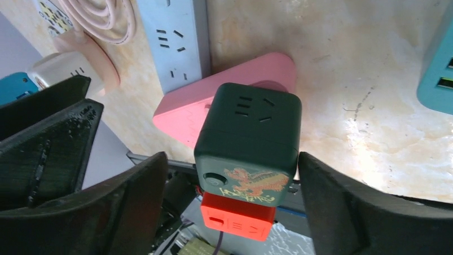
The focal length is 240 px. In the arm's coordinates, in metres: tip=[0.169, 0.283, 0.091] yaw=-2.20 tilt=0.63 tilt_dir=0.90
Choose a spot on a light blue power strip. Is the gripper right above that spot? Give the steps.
Light blue power strip: at (447, 91)
Going straight down, the gripper lands at: (292, 86)
Error right in the picture: about 0.078 m
Error up in the picture: about 0.057 m (measured parallel to the ground, though from here the point appears below the landing spot)
Picture right, in the arm's axes = (cos(yaw), sin(yaw)) = (cos(-2.20), sin(-2.20)) = (-0.589, -0.808)
Picture up, in the arm's axes = (-sin(yaw), cos(yaw)) = (0.808, -0.589)
Move = error right * picture right + error up * picture up = 0.078 * (-0.589, -0.808) + 0.057 * (0.808, -0.589) = (0.000, -0.097) m
Goal = tip + move = (0.169, 0.283) + (0.000, -0.097) = (0.169, 0.186) m
Length of the move = sqrt(0.000^2 + (-0.097)^2) = 0.097 m
Lined up (within 0.02 m)? 0.097 >= 0.02, so no
